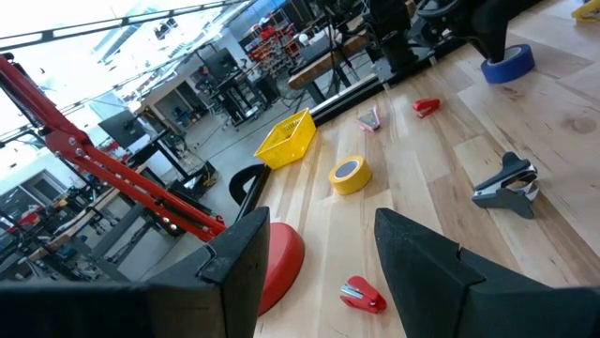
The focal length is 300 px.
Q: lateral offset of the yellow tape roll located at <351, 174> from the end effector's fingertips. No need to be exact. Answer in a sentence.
The left/right displacement of the yellow tape roll located at <351, 174> relative to the tool tip is 59 mm right.
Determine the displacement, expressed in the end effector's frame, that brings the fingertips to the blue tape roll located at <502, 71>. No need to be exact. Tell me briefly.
Shift 270 mm right, 44 mm up and 347 mm forward.
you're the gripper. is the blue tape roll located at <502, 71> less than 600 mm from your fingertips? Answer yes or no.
Yes
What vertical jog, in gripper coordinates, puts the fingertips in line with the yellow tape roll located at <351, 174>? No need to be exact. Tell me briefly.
It's 96 mm down.
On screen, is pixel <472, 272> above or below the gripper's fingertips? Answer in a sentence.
In the photo, pixel <472, 272> is below the gripper's fingertips.
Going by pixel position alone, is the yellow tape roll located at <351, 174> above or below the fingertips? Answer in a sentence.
The yellow tape roll located at <351, 174> appears above the fingertips in the image.
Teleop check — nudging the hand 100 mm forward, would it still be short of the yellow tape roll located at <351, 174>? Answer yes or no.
Yes
